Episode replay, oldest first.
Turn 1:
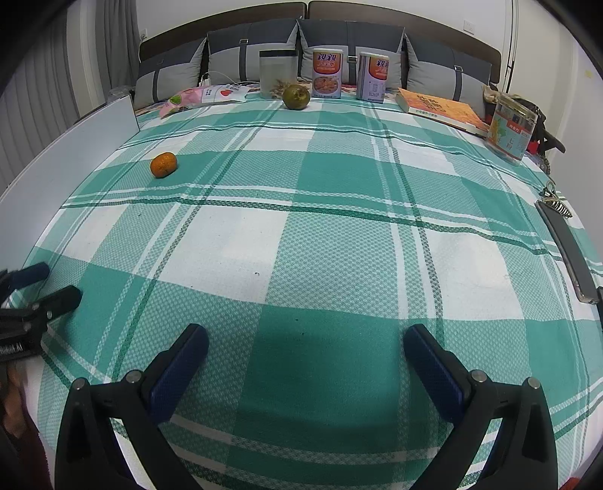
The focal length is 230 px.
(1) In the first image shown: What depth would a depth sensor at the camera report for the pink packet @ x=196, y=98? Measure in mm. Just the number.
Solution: 390
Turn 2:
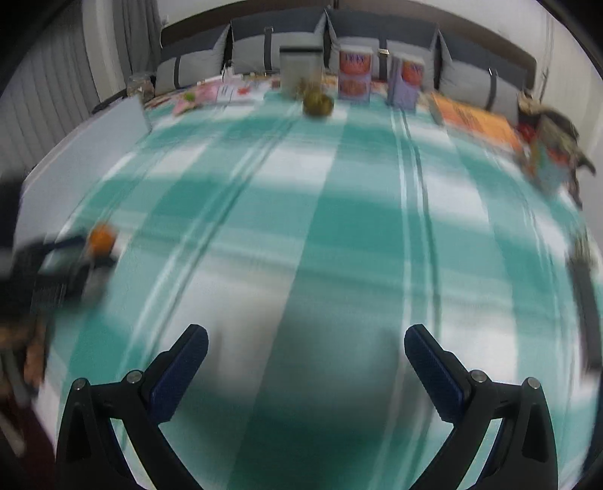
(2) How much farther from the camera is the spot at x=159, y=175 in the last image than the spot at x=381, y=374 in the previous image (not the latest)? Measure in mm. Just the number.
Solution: 146
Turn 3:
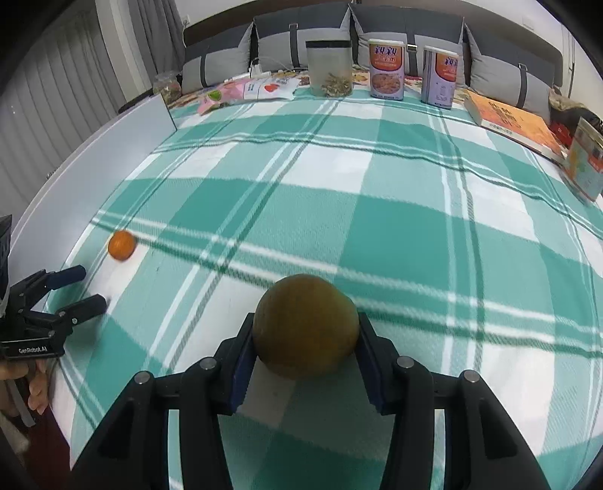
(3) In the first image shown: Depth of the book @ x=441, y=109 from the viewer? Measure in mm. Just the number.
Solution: 360
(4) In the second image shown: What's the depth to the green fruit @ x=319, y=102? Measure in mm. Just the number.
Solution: 284
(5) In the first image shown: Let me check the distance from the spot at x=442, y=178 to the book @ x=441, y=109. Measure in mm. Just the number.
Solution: 320
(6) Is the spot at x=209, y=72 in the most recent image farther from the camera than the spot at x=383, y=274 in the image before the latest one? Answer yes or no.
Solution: yes
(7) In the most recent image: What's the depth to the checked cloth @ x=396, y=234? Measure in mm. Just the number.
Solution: 154
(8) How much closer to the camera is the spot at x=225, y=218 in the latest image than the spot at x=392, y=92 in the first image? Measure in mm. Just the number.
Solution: 718
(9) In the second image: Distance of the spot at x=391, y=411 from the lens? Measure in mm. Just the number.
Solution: 101
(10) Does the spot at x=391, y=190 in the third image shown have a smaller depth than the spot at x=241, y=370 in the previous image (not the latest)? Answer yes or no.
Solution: no
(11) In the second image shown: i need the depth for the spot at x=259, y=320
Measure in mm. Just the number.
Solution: 136
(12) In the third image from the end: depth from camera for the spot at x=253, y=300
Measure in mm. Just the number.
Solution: 121
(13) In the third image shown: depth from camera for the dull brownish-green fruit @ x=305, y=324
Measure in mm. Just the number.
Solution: 87
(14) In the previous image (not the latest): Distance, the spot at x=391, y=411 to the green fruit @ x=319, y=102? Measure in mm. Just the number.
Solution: 364
